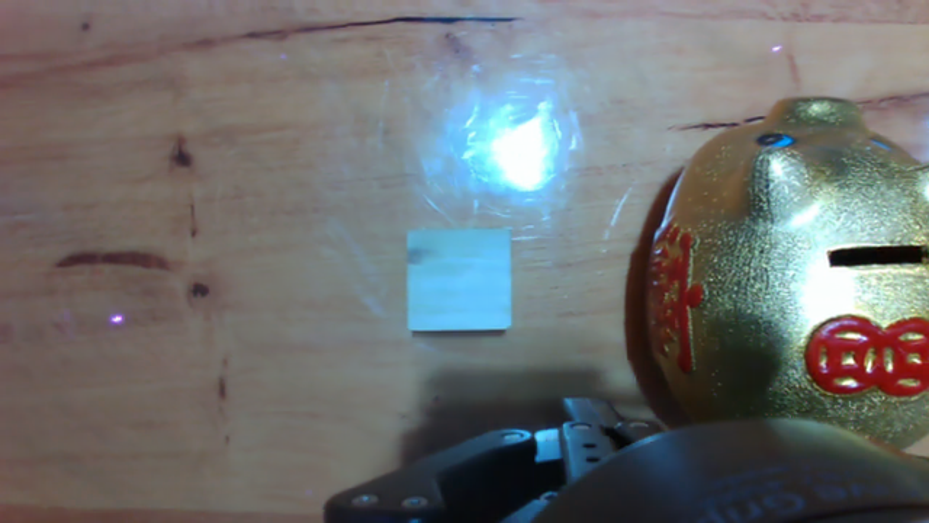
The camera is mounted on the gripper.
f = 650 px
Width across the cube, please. 5.0 cm
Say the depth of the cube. 31.3 cm
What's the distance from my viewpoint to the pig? 24.5 cm
